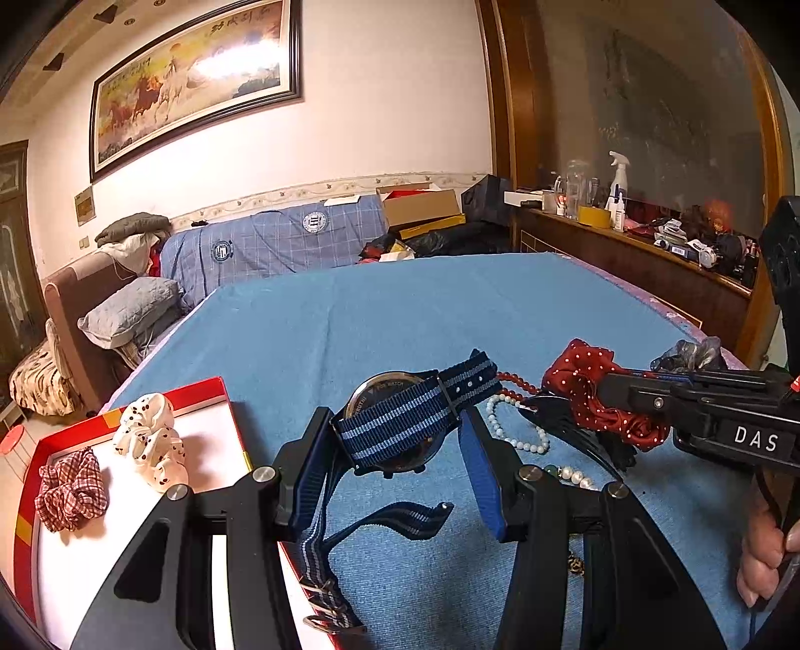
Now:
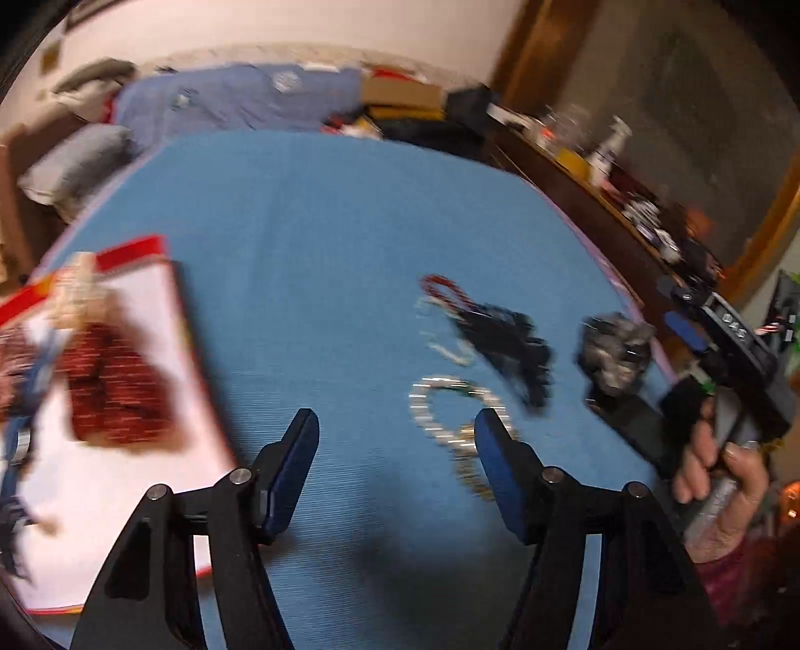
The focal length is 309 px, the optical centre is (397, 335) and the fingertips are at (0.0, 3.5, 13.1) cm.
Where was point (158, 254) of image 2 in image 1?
[224, 395]
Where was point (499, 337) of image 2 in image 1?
[567, 412]
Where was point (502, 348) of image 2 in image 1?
[572, 422]
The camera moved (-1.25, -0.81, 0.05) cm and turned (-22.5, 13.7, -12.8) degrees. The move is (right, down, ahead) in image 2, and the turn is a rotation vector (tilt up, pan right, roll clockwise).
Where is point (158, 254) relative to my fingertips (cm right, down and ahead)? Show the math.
Same point in image 1: (224, 395)
Lens distortion: too large to triangulate
Depth by eye ≈ 21.7 cm
Right of the camera ≈ -22.3 cm
Down from the camera ≈ -7.5 cm
From the fingertips = (right, down, depth) - fingertips = (-22.3, -7.5, 21.7) - (0.0, 3.5, 13.1) = (-22.3, -11.0, 8.6) cm
Between the fingers? no
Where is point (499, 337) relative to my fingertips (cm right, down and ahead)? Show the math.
Same point in image 1: (567, 412)
Lens distortion: too large to triangulate
Depth by eye ≈ 26.4 cm
Right of the camera ≈ 9.1 cm
Down from the camera ≈ 0.2 cm
From the fingertips = (right, down, depth) - fingertips = (9.1, 0.2, 26.4) - (0.0, 3.5, 13.1) = (9.1, -3.3, 13.3) cm
Between the fingers? no
